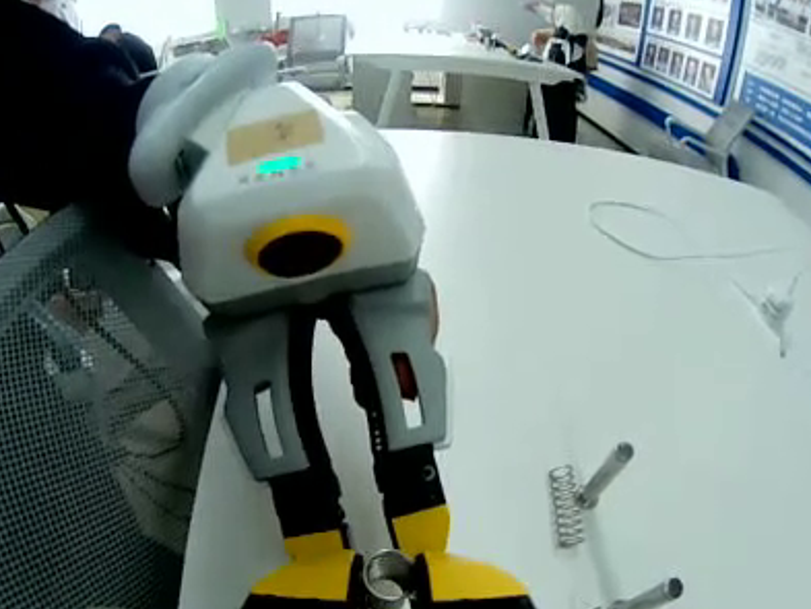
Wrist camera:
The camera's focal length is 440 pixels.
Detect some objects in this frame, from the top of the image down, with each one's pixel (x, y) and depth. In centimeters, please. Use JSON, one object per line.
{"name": "white table", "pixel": [405, 54], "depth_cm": 174.1}
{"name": "gray mesh chair", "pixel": [316, 60], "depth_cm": 271.1}
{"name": "gray mesh chair", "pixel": [710, 151], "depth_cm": 182.1}
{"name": "metal bolt", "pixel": [589, 496], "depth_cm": 23.5}
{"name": "metal spring", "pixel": [568, 525], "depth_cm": 23.1}

